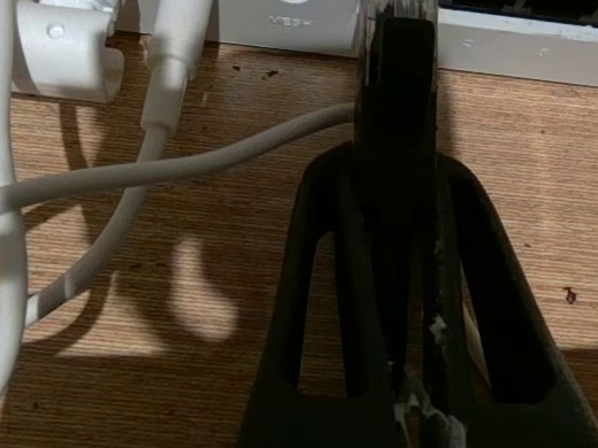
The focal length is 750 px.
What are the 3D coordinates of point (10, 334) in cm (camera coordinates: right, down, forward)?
(-3.6, 1.4, 9.4)

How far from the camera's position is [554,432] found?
0.077 meters

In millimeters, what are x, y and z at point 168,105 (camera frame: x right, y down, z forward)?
(-19, -18, 111)

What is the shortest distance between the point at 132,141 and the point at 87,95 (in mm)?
21

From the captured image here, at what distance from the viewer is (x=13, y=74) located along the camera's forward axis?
0.350ft

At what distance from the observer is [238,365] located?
0.390 ft

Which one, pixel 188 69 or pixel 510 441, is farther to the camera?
pixel 188 69

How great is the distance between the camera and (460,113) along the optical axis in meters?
0.136

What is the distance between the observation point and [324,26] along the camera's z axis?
0.127 meters

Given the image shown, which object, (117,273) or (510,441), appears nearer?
(510,441)

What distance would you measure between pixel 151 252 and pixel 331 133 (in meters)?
0.038

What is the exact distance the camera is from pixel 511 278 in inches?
3.72

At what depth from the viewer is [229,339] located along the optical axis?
0.394ft

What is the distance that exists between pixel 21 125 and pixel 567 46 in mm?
96

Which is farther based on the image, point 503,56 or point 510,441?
point 503,56

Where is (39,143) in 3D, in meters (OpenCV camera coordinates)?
(-0.045, -0.014, 0.131)

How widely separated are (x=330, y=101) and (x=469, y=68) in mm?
27

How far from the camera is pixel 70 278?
0.360 ft

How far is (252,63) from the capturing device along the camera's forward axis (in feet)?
0.449

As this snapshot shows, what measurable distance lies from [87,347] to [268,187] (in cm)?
3.9

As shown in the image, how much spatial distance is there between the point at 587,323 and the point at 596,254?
0.50 inches
